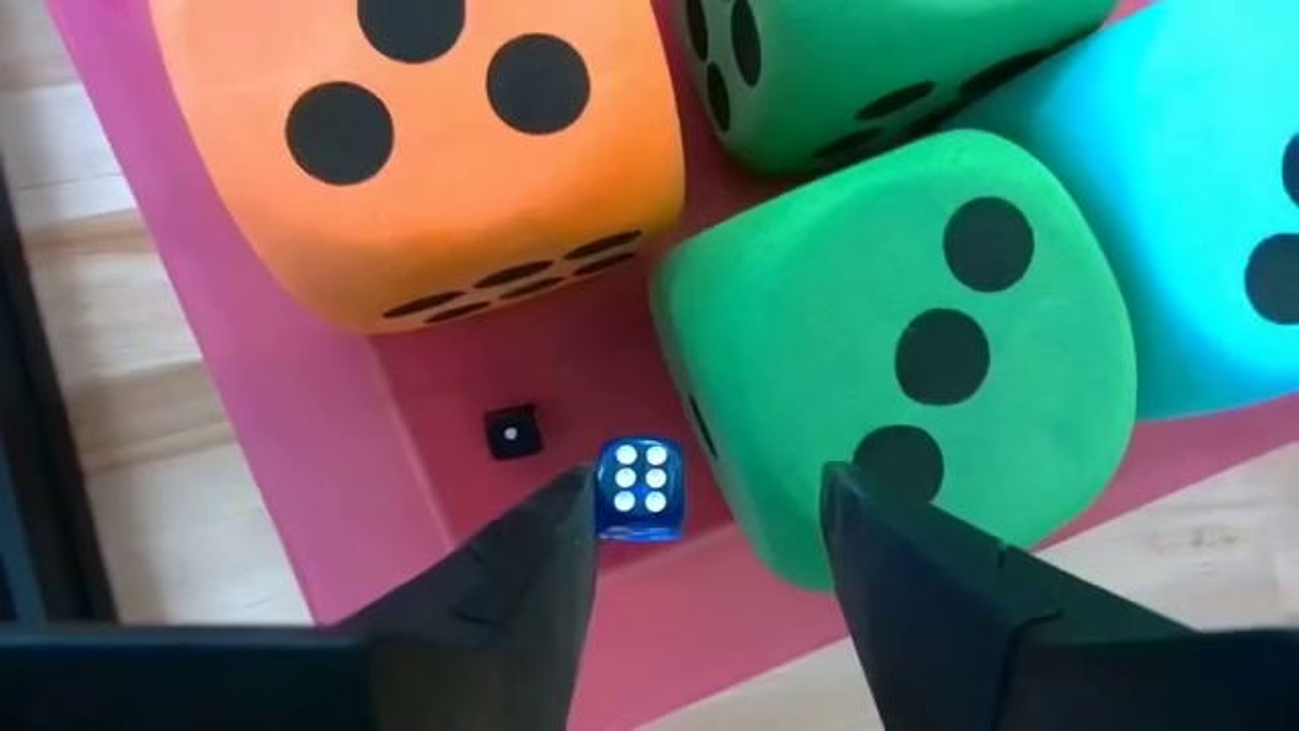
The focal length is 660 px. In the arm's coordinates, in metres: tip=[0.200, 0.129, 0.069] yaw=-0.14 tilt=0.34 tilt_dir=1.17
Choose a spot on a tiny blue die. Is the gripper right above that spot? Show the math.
Tiny blue die: at (640, 486)
Going straight down, the gripper lands at: (665, 430)
Error right in the image ≈ -0.012 m
Error up in the image ≈ 0.000 m
Image right, in the arm's axes = (cos(yaw), sin(yaw)) = (cos(-0.14), sin(-0.14)) = (0.990, -0.140)
Image up, in the arm's axes = (-sin(yaw), cos(yaw)) = (0.140, 0.990)
Move = error right × image right + error up × image up = -0.012 × (0.990, -0.140) + 0.000 × (0.140, 0.990) = (-0.012, 0.002) m
Goal = tip + move = (0.200, 0.129) + (-0.012, 0.002) = (0.188, 0.131) m
Length of the move = √((-0.012)² + 0.002²) = 0.012 m
Lined up (within 0.02 m)? 0.012 < 0.02, so yes
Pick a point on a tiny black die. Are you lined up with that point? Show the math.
Tiny black die: at (510, 433)
Going straight down, the gripper lands at: (665, 430)
Error right in the image ≈ -0.045 m
Error up in the image ≈ 0.001 m
Image right, in the arm's axes = (cos(yaw), sin(yaw)) = (cos(-0.14), sin(-0.14)) = (0.990, -0.140)
Image up, in the arm's axes = (-sin(yaw), cos(yaw)) = (0.140, 0.990)
Move = error right × image right + error up × image up = -0.045 × (0.990, -0.140) + 0.001 × (0.140, 0.990) = (-0.044, 0.007) m
Goal = tip + move = (0.200, 0.129) + (-0.044, 0.007) = (0.156, 0.136) m
Length of the move = √((-0.044)² + 0.007²) = 0.045 m
Lined up (within 0.02 m)? 0.045 ≥ 0.02, so no
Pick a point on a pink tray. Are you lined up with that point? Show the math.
Pink tray: at (417, 457)
Going straight down, the gripper lands at: (665, 430)
Error right in the image ≈ -0.072 m
Error up in the image ≈ -0.006 m
Image right, in the arm's axes = (cos(yaw), sin(yaw)) = (cos(-0.14), sin(-0.14)) = (0.990, -0.140)
Image up, in the arm's axes = (-sin(yaw), cos(yaw)) = (0.140, 0.990)
Move = error right × image right + error up × image up = -0.072 × (0.990, -0.140) + (-0.006) × (0.140, 0.990) = (-0.072, 0.004) m
Goal = tip + move = (0.200, 0.129) + (-0.072, 0.004) = (0.128, 0.133) m
Length of the move = √((-0.072)² + 0.004²) = 0.072 m
Lined up (within 0.02 m)? 0.072 ≥ 0.02, so no
